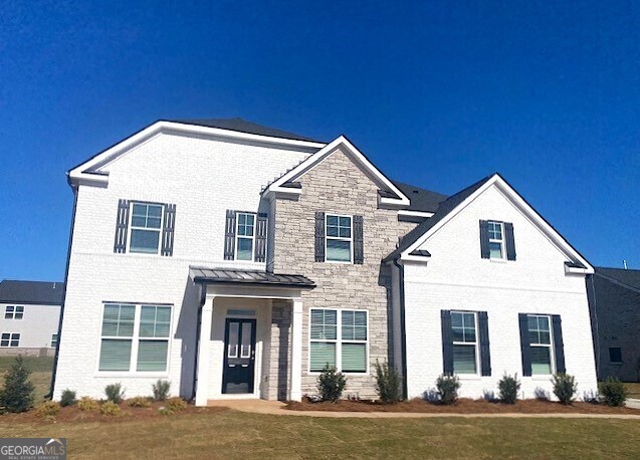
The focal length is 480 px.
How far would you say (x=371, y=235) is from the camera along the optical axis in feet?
57.4

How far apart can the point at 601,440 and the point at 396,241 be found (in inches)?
341

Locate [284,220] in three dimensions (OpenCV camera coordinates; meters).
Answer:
(-1.20, -0.33, 16.58)

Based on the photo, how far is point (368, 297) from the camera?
659 inches

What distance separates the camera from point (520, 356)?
55.9 ft

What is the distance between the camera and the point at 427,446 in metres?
10.2

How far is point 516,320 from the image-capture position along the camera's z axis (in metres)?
17.4

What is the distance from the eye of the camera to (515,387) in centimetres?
1606

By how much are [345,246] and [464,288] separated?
4.51 m

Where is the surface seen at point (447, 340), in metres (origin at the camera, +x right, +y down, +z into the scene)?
(4.31, 3.75, 16.38)

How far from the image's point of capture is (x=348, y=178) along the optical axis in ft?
58.1

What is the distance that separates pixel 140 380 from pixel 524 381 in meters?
12.8

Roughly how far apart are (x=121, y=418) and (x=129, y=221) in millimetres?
6347

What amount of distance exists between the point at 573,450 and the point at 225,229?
11.8 m

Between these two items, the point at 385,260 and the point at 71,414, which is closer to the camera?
the point at 71,414

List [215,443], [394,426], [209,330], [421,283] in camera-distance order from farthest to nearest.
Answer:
[421,283], [209,330], [394,426], [215,443]

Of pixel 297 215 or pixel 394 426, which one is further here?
pixel 297 215

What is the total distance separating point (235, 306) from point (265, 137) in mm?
6408

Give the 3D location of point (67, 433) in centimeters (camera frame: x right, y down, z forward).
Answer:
(-546, 441, 1050)

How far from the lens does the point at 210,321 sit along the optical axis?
14.2m

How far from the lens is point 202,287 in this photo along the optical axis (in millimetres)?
14805

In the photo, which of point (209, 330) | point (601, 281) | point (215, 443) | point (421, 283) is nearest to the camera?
point (215, 443)
